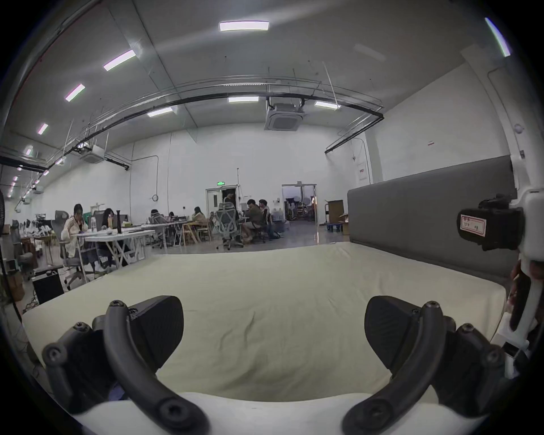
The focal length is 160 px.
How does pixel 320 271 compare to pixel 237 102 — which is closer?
pixel 320 271

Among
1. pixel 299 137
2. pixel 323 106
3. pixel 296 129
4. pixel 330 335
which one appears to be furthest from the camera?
pixel 299 137

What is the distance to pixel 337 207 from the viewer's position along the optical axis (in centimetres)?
565.1

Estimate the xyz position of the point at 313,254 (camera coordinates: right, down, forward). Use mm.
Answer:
(314, 278, 1198)

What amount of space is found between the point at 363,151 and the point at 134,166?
39.051ft

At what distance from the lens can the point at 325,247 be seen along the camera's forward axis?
4.438 feet

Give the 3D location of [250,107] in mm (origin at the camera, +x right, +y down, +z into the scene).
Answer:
(-913, -4708, 5770)

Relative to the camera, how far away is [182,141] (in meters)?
6.564

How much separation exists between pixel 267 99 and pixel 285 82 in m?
1.662

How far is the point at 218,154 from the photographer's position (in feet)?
22.599

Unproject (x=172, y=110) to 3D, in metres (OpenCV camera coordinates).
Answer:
(-3.671, -3.963, 4.327)

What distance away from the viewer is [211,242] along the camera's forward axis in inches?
194.51

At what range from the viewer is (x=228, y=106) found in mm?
5486

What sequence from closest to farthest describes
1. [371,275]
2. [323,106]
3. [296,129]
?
1. [371,275]
2. [296,129]
3. [323,106]

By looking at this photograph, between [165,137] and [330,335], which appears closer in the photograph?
[330,335]

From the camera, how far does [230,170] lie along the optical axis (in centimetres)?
701.6

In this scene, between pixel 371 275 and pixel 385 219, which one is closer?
pixel 371 275

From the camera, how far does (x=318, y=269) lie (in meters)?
0.862

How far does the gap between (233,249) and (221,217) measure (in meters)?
0.832

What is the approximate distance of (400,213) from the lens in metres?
0.835

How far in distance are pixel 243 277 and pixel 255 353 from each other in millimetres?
528

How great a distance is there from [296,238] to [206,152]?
18.415 ft

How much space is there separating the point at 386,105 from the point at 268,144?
19.413 feet
